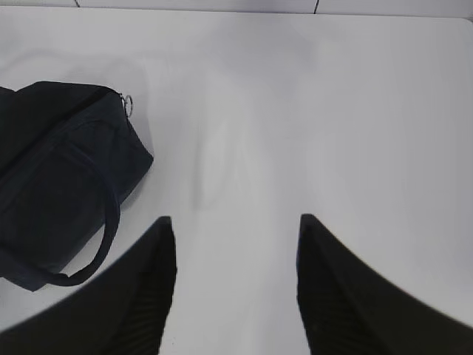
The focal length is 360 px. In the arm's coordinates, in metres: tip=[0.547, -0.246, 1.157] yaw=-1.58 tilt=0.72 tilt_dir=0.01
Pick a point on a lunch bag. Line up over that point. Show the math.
Lunch bag: pixel (59, 177)
Spot straight below the gripper: (235, 265)
Offset right in the image ~ -0.174 m
Offset up in the image ~ 0.084 m
Image right, in the arm's axes = (cos(yaw), sin(yaw)) = (cos(-1.58), sin(-1.58)) = (-0.009, -1.000)
Image up, in the arm's axes = (-sin(yaw), cos(yaw)) = (1.000, -0.009)
Move = offset right * image right + offset up * image up = -0.174 * (-0.009, -1.000) + 0.084 * (1.000, -0.009) = (0.086, 0.173) m
New position = tip + move = (0.547, -0.246) + (0.086, 0.173) = (0.633, -0.073) m
Length of the move = sqrt(0.086**2 + 0.173**2) = 0.193 m
Lined up before the move (within 0.02 m)? 0.193 >= 0.02, so no
